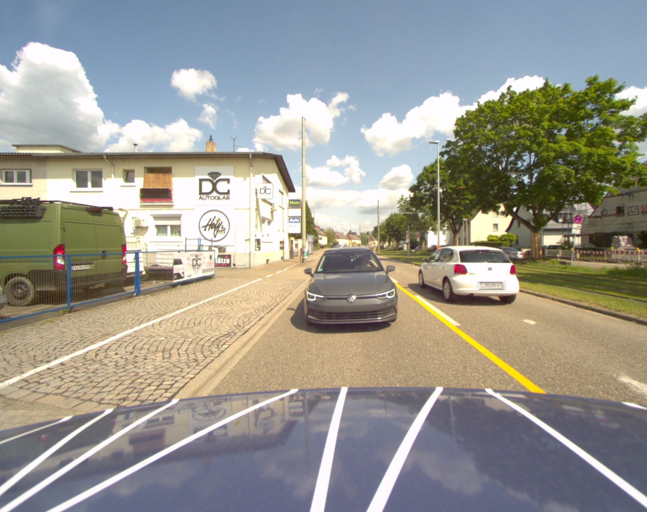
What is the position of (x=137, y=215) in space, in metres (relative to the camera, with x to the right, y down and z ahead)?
(-11.76, -2.61, 18.82)

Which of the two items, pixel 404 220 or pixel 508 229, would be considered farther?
pixel 404 220

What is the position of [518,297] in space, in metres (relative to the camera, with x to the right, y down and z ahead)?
(3.83, 0.81, 5.25)

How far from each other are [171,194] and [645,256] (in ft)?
113

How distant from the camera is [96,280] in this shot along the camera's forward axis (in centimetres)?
719

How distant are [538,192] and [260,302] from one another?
2032 cm

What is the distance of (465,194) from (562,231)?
696 inches

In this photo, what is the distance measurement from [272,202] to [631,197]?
117ft

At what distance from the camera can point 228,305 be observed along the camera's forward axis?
26.1 ft

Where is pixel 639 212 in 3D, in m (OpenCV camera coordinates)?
(30.46, -4.11, 24.64)

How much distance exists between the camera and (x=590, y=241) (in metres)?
31.1

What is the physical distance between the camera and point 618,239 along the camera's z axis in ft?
78.2

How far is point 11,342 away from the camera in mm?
5240

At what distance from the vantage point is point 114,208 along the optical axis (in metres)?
18.9

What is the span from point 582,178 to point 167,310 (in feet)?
78.4

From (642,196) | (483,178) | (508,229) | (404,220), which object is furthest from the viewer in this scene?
(404,220)

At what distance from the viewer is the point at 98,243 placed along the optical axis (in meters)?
8.28

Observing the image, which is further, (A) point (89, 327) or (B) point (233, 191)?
(B) point (233, 191)

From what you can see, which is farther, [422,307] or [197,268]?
[197,268]

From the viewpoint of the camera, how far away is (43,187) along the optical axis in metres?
19.3

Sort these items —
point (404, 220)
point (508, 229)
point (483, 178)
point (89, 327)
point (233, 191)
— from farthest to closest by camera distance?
point (404, 220) → point (508, 229) → point (483, 178) → point (233, 191) → point (89, 327)

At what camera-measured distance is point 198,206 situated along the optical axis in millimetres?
18447

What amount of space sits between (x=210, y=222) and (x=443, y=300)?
1526cm
